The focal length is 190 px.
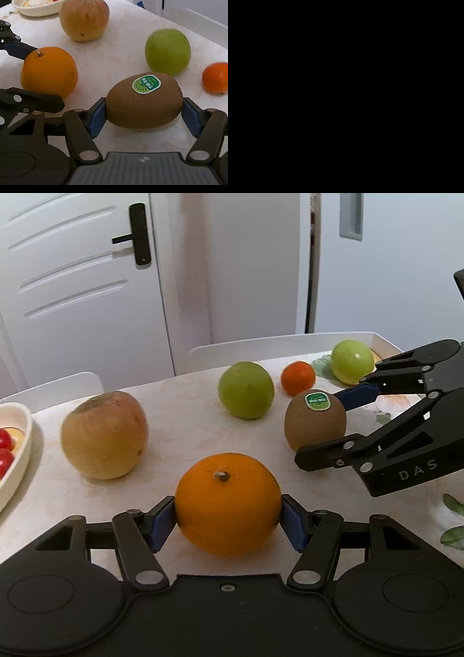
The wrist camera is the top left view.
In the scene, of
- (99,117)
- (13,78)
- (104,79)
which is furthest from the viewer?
(13,78)

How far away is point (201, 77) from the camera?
202 mm

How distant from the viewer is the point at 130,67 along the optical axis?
227 millimetres

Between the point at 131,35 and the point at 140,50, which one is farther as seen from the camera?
the point at 131,35

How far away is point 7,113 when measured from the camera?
12.5 cm

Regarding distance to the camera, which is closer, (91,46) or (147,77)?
(147,77)

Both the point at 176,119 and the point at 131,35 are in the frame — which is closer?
the point at 176,119

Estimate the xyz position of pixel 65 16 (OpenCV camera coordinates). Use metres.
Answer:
(-0.069, -0.101, 0.236)

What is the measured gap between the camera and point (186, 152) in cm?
15.3

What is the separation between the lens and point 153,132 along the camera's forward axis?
17.0cm

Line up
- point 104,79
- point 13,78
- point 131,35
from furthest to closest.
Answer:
point 131,35 > point 13,78 > point 104,79

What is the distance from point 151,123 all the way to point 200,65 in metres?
0.132

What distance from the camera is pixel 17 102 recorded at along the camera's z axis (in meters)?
0.131

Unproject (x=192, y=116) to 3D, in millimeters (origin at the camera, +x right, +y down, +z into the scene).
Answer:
(46, 16, 106)

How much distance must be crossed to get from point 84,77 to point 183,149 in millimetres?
138

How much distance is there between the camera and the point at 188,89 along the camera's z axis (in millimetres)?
194

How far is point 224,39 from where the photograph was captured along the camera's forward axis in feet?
0.691

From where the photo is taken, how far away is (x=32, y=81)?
0.521 feet

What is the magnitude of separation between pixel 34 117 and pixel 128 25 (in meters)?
0.237

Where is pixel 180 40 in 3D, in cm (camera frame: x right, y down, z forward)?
(6.9, -5.4, 18.3)

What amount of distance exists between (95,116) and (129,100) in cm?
2.6

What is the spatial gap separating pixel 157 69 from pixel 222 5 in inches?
42.87
